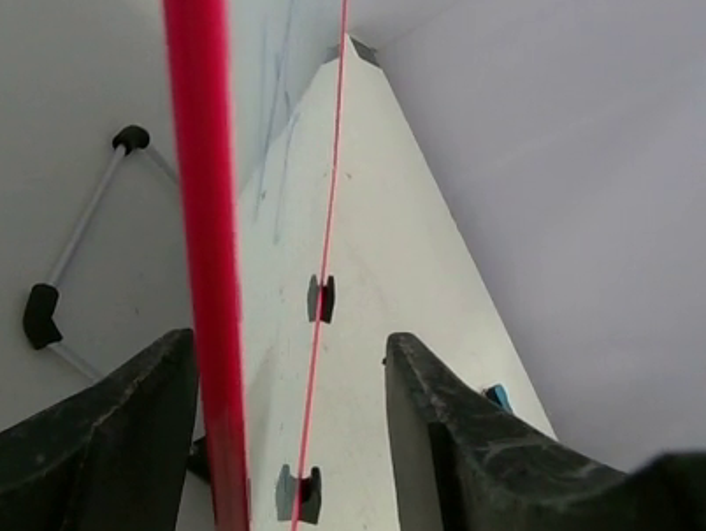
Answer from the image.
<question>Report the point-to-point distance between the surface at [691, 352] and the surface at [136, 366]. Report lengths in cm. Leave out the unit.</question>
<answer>106.0</answer>
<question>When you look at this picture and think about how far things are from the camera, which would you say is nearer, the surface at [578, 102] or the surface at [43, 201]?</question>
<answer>surface at [43, 201]</answer>
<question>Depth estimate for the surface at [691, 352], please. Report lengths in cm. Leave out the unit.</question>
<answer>102.9</answer>
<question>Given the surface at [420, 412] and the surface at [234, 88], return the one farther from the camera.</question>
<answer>surface at [420, 412]</answer>
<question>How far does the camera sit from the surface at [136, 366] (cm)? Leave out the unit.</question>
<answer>11.7</answer>
